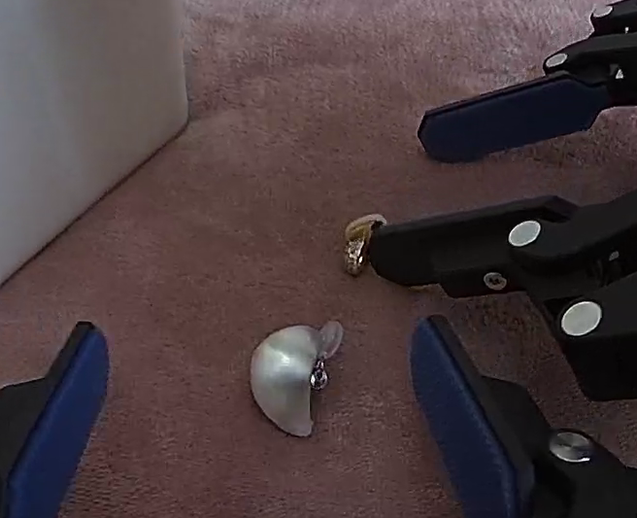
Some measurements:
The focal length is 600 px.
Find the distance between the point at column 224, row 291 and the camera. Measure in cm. 15.3 cm
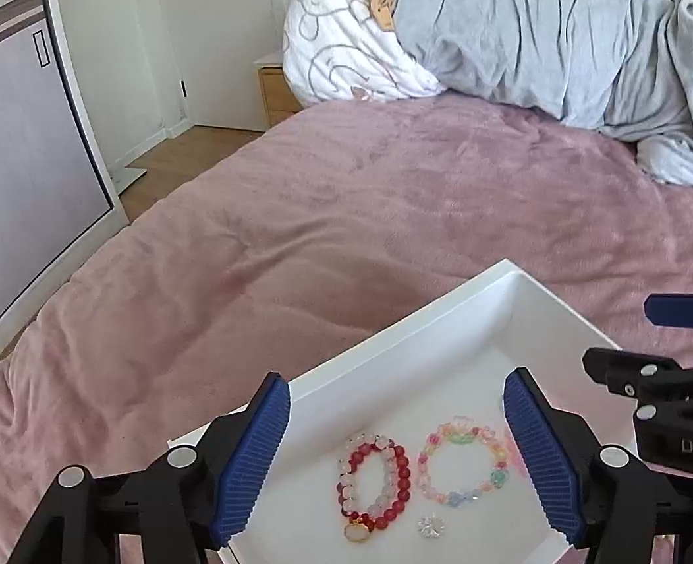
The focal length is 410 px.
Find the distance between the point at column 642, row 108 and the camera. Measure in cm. 56.8 cm
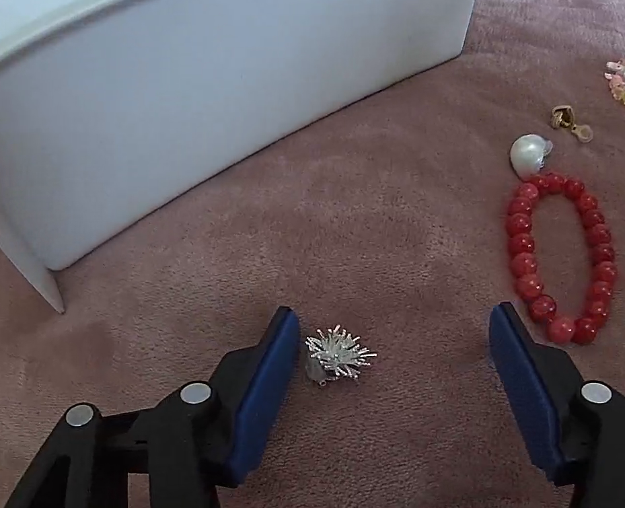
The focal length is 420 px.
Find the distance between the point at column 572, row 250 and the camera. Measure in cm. 13.9 cm
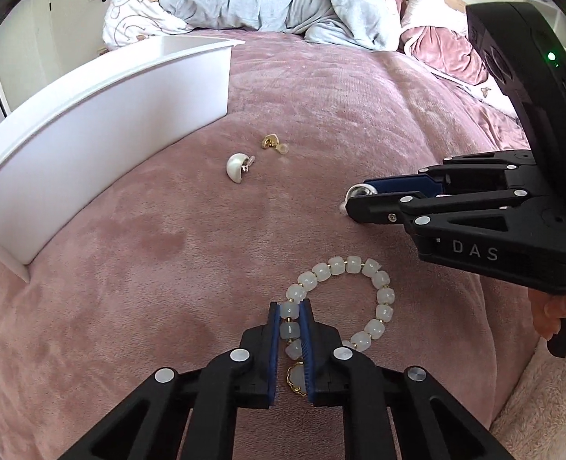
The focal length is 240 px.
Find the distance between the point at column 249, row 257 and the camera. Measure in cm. 14.6 cm
